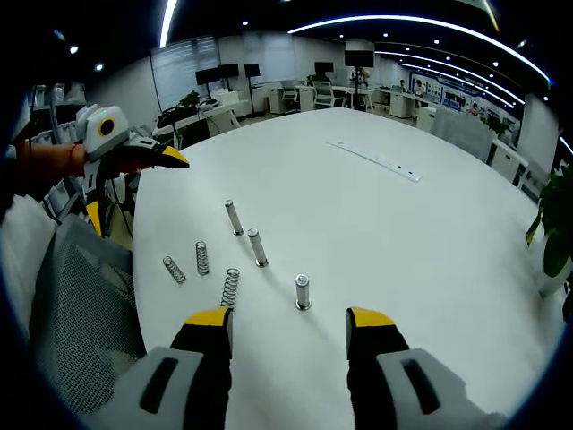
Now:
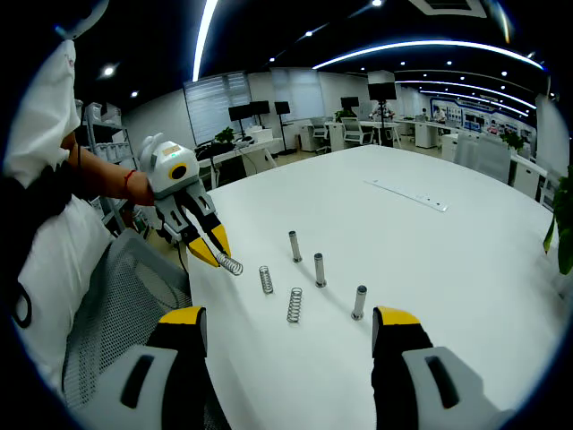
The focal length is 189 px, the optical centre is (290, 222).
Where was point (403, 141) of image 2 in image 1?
[377, 108]
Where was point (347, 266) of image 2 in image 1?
[296, 241]
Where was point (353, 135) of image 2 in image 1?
[324, 99]
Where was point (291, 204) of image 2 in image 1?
[242, 167]
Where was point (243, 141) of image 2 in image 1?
[207, 105]
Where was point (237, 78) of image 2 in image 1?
[207, 42]
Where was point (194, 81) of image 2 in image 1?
[162, 47]
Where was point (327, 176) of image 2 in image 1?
[286, 137]
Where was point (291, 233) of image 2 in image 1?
[227, 203]
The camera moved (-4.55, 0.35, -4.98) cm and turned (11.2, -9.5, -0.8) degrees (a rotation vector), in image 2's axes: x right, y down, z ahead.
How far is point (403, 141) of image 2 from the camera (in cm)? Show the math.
In image 1: (377, 108)
Lens distortion: too large to triangulate
Estimated depth ≈ 483.3 cm
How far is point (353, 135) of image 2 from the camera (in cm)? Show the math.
In image 1: (324, 99)
Lens distortion: too large to triangulate
Estimated depth ≈ 334.9 cm
